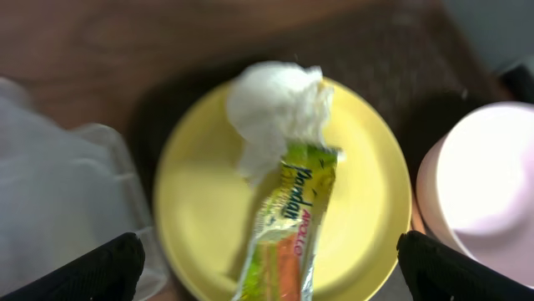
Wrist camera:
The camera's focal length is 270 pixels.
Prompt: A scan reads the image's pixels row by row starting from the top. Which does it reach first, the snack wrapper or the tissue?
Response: the tissue

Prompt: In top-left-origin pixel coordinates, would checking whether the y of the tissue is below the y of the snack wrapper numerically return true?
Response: yes

